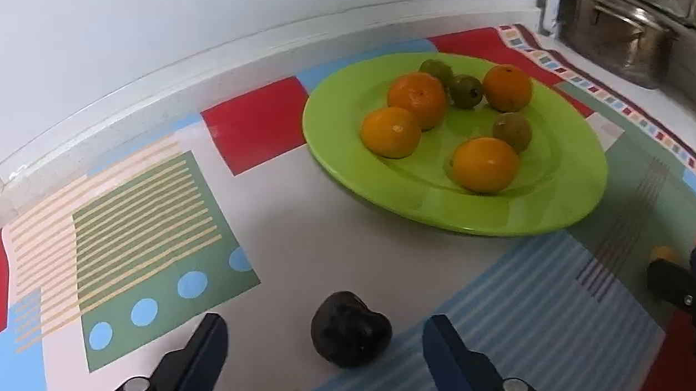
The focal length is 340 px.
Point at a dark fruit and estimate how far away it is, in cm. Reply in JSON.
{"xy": [351, 336], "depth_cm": 11.8}
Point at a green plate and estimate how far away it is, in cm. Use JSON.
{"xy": [550, 209], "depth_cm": 15.2}
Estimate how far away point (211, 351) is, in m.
0.10
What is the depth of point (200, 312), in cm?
15.4
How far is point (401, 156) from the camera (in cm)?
19.6
